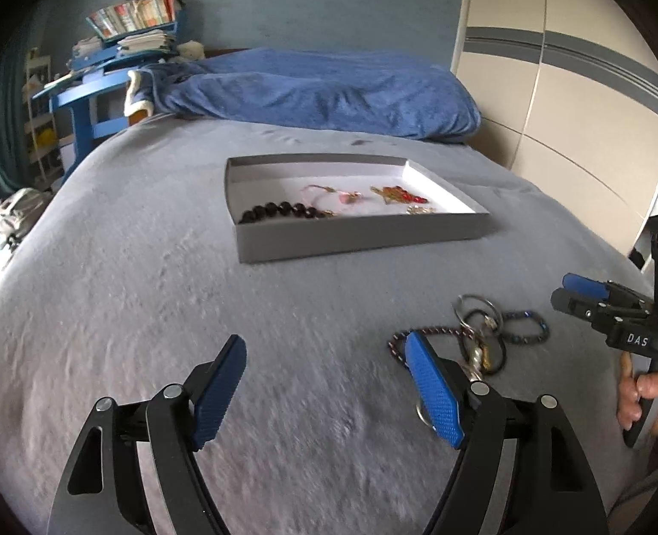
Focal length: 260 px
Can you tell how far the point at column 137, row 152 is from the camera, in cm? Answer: 40.3 centimetres.
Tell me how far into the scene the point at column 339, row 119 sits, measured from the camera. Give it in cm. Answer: 83.3 centimetres.
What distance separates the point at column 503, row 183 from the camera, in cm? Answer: 59.3 centimetres.
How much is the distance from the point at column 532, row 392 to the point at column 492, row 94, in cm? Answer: 188.8 centimetres.
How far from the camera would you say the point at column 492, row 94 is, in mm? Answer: 1210 millimetres.
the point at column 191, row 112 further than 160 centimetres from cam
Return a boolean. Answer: False
